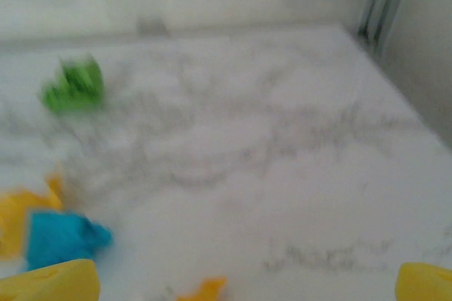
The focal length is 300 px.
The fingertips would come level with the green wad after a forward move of 223 mm.
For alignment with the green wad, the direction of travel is left.
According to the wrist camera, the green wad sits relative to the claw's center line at 11 mm up.
